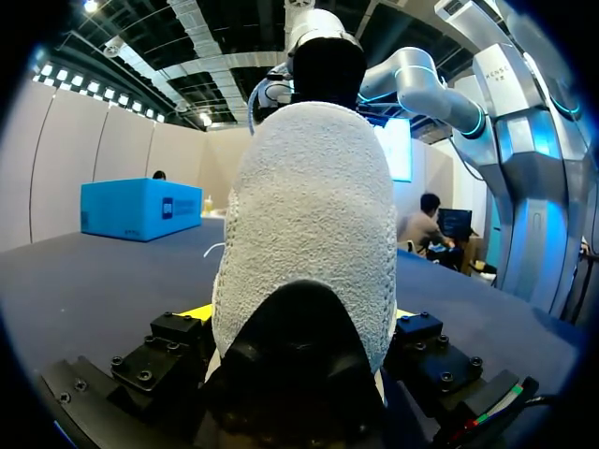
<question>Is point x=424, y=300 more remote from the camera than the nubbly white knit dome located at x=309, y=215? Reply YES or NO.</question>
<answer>YES</answer>
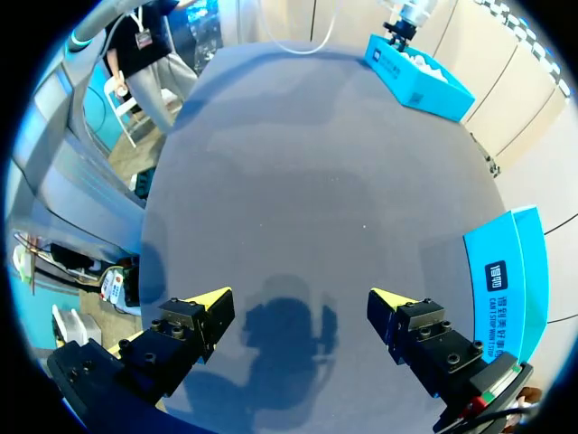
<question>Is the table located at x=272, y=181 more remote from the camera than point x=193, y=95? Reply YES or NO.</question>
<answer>NO</answer>
